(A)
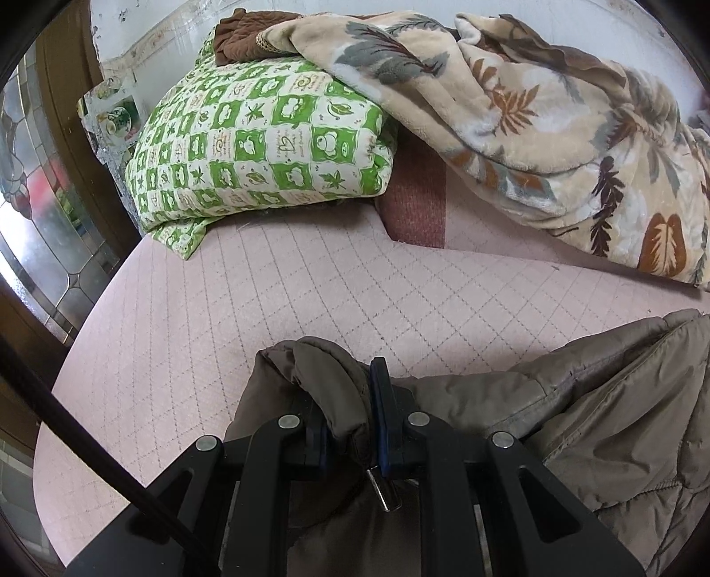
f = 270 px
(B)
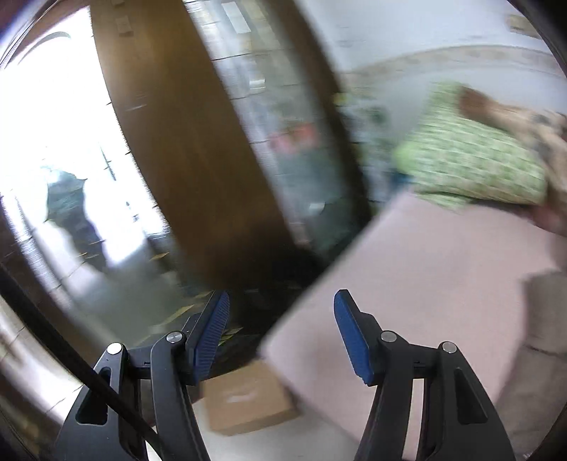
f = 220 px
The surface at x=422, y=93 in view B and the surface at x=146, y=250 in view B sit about 128.4 cm from each other.
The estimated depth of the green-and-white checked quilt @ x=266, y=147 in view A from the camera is 24.5 cm.
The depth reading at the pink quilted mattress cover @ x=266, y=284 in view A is 32.6 cm.
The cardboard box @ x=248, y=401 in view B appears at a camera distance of 58.1 cm.
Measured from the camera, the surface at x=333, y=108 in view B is 89.1 cm away.
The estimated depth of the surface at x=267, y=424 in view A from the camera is 7.7 cm.
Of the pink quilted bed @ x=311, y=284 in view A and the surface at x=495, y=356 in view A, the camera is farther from the pink quilted bed @ x=311, y=284 in view A.
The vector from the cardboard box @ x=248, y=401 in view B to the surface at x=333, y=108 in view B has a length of 125.9 cm.
